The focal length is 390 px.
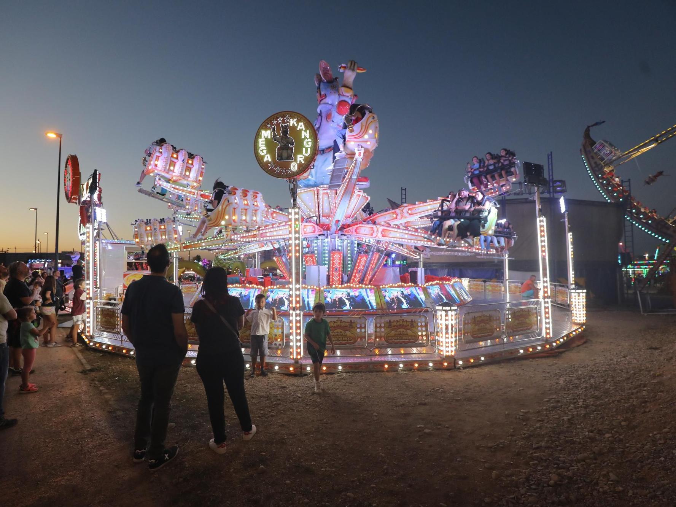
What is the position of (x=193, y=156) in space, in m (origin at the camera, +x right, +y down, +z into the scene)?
(-4.63, -3.09, 12.22)

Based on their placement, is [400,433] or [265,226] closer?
[400,433]

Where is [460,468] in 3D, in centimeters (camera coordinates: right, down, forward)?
(118, 208, 380)

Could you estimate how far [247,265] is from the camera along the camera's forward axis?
3413 cm

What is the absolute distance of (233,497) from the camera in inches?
124

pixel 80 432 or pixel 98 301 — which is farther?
pixel 98 301

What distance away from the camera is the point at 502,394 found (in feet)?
20.1

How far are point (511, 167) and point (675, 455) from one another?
9226 mm

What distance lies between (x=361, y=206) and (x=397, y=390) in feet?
23.0

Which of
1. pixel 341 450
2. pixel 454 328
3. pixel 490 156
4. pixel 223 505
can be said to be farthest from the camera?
pixel 490 156

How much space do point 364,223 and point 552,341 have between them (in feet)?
18.6

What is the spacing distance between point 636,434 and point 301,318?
5227mm

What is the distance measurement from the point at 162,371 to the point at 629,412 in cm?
569

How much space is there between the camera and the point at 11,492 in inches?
126

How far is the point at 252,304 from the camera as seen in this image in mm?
11191

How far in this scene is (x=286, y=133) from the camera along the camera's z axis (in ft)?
26.2

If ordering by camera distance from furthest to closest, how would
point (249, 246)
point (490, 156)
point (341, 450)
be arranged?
1. point (249, 246)
2. point (490, 156)
3. point (341, 450)

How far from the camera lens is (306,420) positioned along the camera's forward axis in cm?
497

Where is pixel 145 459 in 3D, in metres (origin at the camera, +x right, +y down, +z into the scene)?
(-1.89, 2.02, 3.74)

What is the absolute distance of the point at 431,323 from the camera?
10.7 meters

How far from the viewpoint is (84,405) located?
544 cm

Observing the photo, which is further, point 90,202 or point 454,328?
point 90,202

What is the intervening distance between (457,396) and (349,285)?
5630mm
